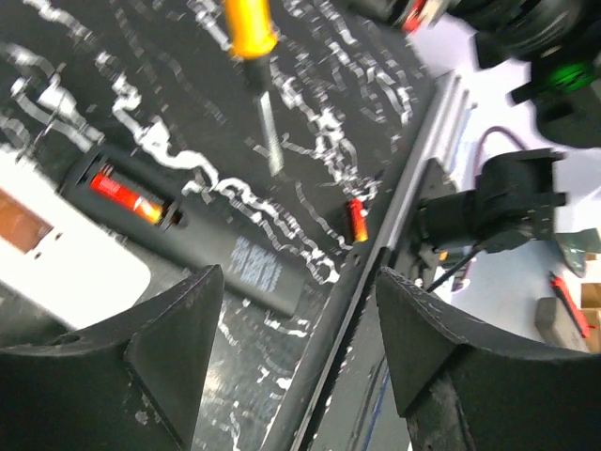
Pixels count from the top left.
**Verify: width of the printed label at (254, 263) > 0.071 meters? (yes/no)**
no

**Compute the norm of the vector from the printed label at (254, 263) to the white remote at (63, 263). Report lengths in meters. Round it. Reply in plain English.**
The actual distance between the printed label at (254, 263) and the white remote at (63, 263) is close to 0.12 meters.

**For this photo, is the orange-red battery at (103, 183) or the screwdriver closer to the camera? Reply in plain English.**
Weighing the orange-red battery at (103, 183) against the screwdriver for camera distance, the nearer is the screwdriver.

